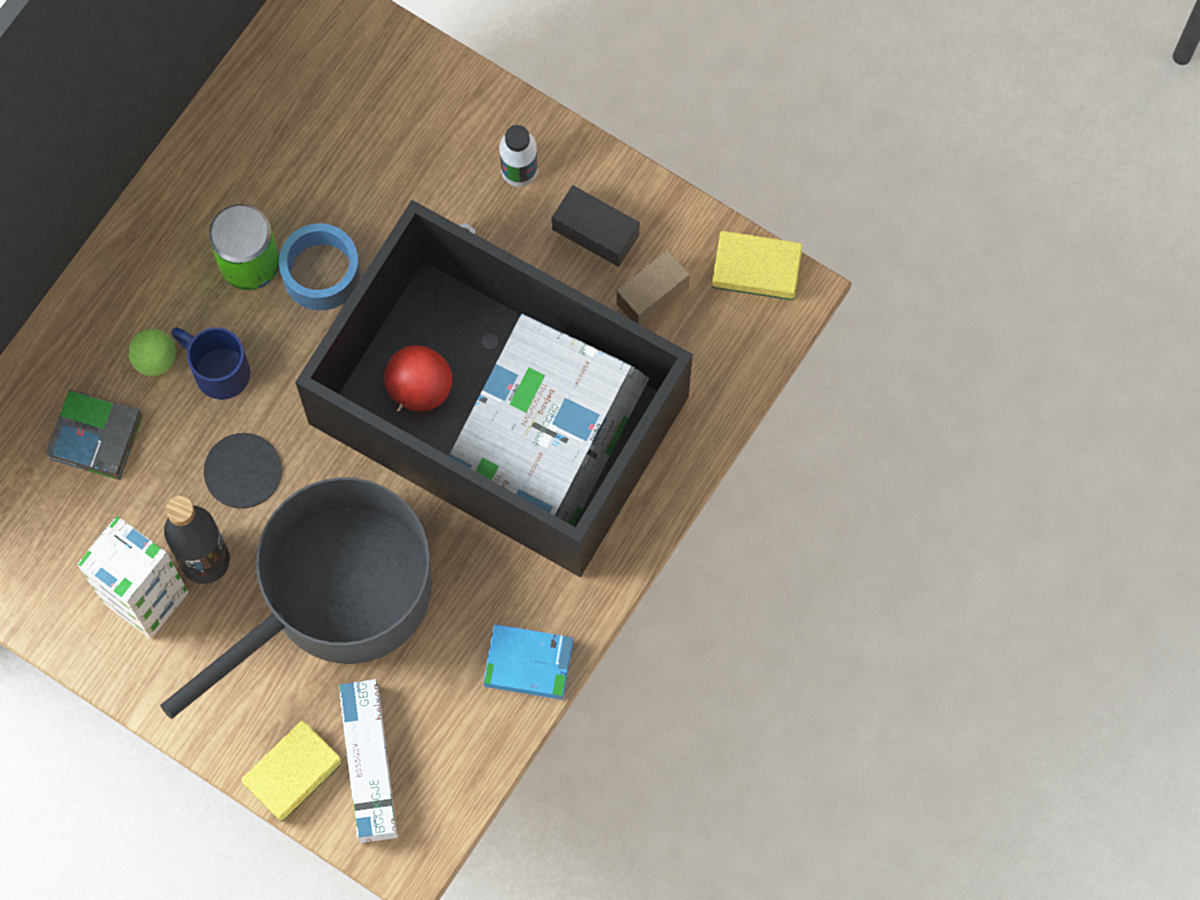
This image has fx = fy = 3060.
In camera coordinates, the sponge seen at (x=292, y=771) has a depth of 3.55 m.
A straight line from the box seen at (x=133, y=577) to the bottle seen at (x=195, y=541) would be 0.09 m long.
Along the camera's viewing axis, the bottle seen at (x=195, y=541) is 3.49 m out.
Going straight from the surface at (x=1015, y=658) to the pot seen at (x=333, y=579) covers 1.09 m.
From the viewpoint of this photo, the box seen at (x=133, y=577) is 3.45 m away.
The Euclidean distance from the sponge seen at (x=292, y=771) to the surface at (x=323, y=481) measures 0.34 m.
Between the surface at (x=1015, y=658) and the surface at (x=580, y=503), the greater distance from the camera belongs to the surface at (x=1015, y=658).
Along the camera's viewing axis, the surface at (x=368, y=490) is 3.59 m out.
